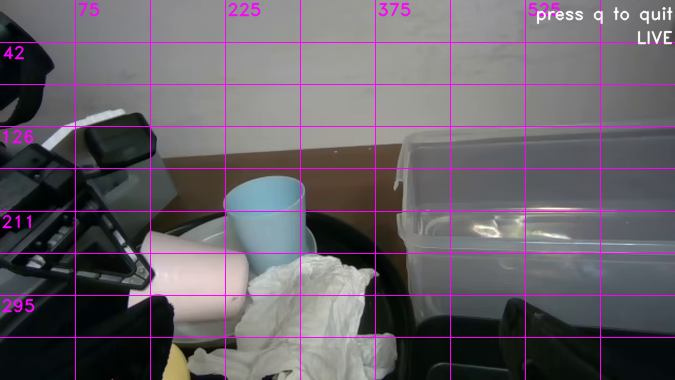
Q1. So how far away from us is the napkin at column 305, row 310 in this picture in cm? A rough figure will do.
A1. 24

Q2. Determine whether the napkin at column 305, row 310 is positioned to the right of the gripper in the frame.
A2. no

